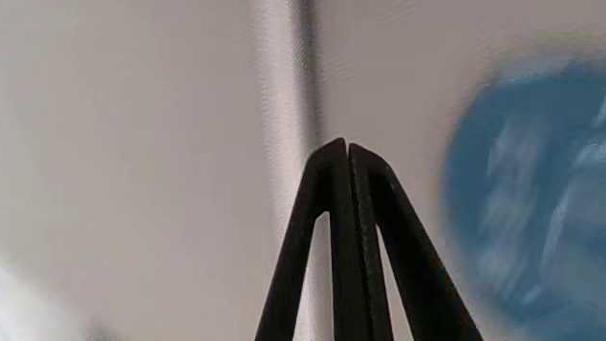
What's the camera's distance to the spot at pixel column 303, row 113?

It's about 20.1 cm away.

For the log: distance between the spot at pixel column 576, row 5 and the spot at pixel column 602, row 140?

They're about 3.0 cm apart.

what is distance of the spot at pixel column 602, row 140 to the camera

13.6 cm.

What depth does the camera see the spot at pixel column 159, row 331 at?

It's about 35.0 cm away.

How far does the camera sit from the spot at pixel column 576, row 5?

Depth: 12.4 cm.

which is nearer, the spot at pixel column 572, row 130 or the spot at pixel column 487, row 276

The spot at pixel column 572, row 130 is closer to the camera.

